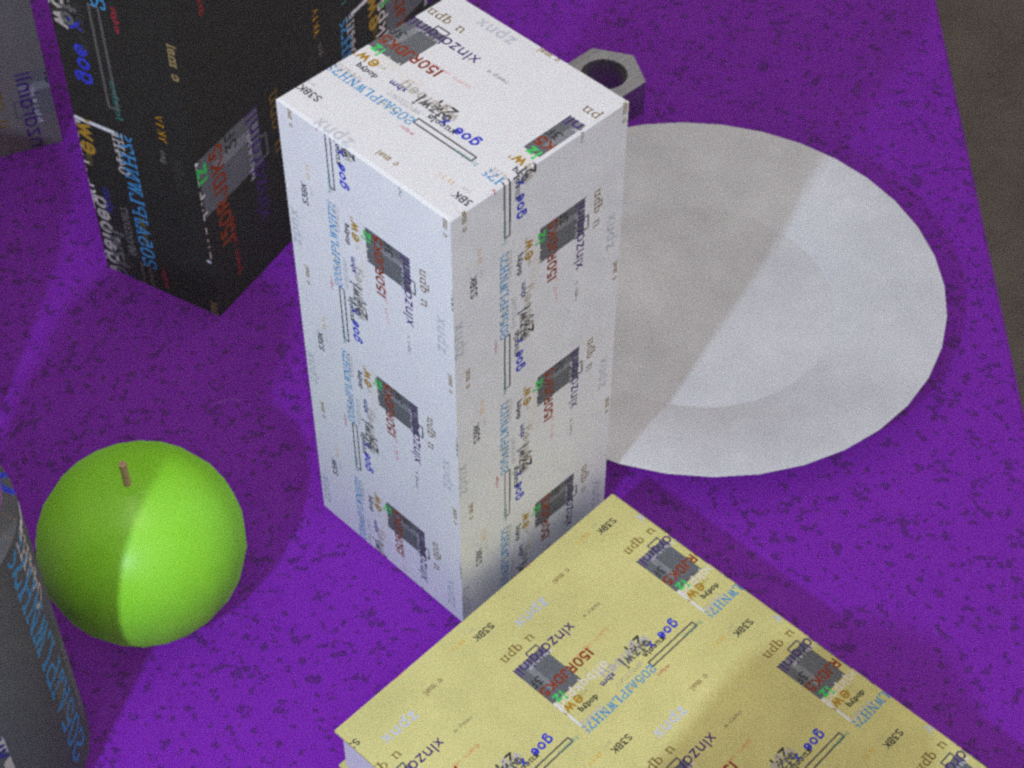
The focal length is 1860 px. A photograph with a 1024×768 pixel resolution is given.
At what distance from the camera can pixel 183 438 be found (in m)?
0.690

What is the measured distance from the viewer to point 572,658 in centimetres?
60.0

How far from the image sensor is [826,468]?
68.1 centimetres

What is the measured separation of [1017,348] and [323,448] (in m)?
1.405

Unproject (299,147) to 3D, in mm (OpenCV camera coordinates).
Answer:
(-61, -68, 534)

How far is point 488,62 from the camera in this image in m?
0.538

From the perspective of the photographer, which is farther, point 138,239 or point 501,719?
point 138,239

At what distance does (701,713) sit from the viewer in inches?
23.09

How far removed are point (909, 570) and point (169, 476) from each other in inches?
10.12

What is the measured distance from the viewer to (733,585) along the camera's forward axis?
61.9 cm

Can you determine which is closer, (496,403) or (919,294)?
(496,403)

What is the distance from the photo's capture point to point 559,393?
595 mm

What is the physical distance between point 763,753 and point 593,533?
99 millimetres

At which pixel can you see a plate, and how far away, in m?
(761, 304), 0.731 m

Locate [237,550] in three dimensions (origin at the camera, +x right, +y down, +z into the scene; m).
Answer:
(-0.090, 0.055, 0.609)

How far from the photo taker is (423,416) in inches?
22.45

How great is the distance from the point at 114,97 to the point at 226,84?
0.133 ft

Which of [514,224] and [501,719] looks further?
[501,719]
